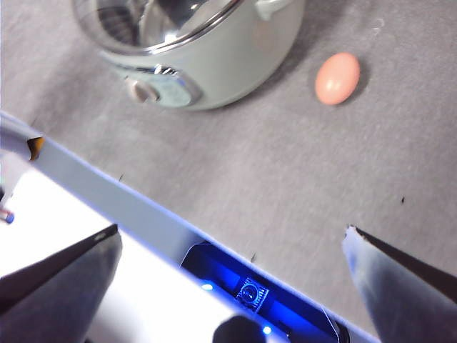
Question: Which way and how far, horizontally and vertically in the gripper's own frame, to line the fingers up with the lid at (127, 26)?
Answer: Left 13.8 centimeters; up 9.4 centimeters.

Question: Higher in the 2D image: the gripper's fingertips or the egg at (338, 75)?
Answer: The egg at (338, 75).

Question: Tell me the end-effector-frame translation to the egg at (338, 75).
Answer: Right 11.0 centimeters; up 4.3 centimeters; forward 23.5 centimeters.

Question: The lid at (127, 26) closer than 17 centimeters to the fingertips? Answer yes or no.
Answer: No.

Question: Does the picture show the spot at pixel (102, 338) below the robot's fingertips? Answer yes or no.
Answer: Yes.

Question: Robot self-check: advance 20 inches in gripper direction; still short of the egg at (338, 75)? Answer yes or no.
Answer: No.

